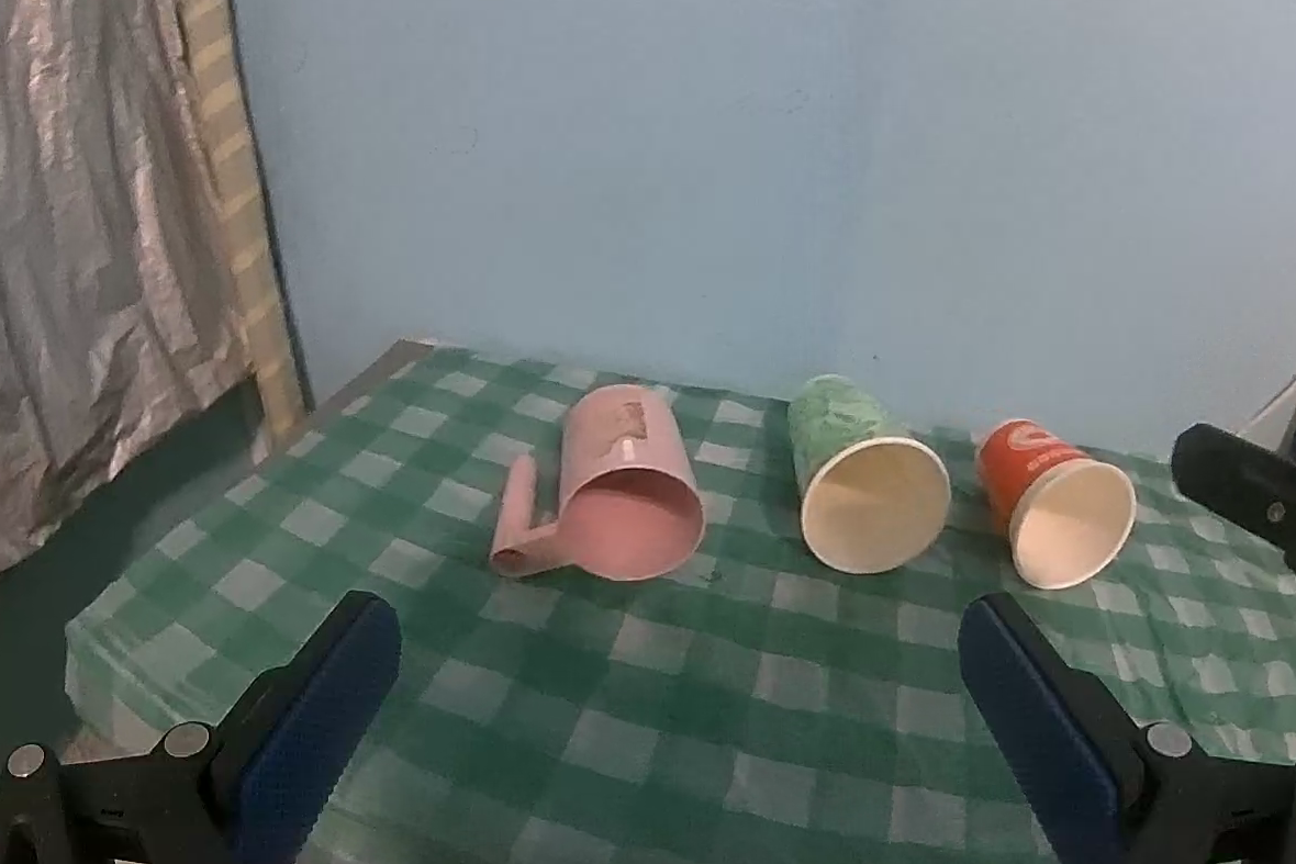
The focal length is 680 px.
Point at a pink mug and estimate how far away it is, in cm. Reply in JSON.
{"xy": [627, 493], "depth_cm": 36.3}
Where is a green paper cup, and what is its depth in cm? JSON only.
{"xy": [872, 483], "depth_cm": 39.3}
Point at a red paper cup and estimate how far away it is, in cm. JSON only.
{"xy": [1067, 508], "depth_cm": 38.9}
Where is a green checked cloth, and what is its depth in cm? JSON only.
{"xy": [725, 795], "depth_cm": 23.9}
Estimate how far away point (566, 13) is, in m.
0.434
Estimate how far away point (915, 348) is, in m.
0.512
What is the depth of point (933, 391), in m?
0.526
